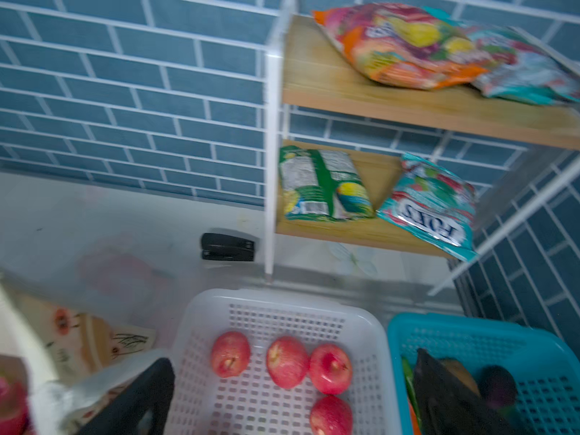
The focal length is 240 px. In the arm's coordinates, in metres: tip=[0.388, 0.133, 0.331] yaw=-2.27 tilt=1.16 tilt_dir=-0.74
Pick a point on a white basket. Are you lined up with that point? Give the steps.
White basket: pixel (240, 405)
Spot straight below the gripper: (266, 422)
Offset right in the picture: about -0.037 m
Offset up in the picture: about 0.018 m
Picture right, in the arm's axes = (cos(yaw), sin(yaw)) = (cos(-2.27), sin(-2.27)) = (-0.644, -0.765)
Picture up, in the arm's axes = (-sin(yaw), cos(yaw)) = (0.765, -0.644)
Move = offset right * picture right + offset up * picture up = -0.037 * (-0.644, -0.765) + 0.018 * (0.765, -0.644) = (0.038, 0.017) m
Goal = tip + move = (0.388, 0.133) + (0.038, 0.017) = (0.426, 0.150) m
Length of the move = sqrt(0.038^2 + 0.017^2) = 0.042 m
Lined up (within 0.02 m)? 0.042 >= 0.02, so no
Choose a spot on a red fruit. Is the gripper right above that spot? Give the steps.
Red fruit: pixel (330, 363)
Spot straight below the gripper: (266, 422)
Offset right in the picture: about 0.085 m
Offset up in the picture: about 0.059 m
Picture right, in the arm's axes = (cos(yaw), sin(yaw)) = (cos(-2.27), sin(-2.27)) = (-0.644, -0.765)
Picture up, in the arm's axes = (-sin(yaw), cos(yaw)) = (0.765, -0.644)
Move = offset right * picture right + offset up * picture up = 0.085 * (-0.644, -0.765) + 0.059 * (0.765, -0.644) = (-0.010, -0.103) m
Goal = tip + move = (0.388, 0.133) + (-0.010, -0.103) = (0.378, 0.030) m
Length of the move = sqrt((-0.010)^2 + (-0.103)^2) = 0.103 m
Lined up (within 0.02 m)? 0.103 >= 0.02, so no
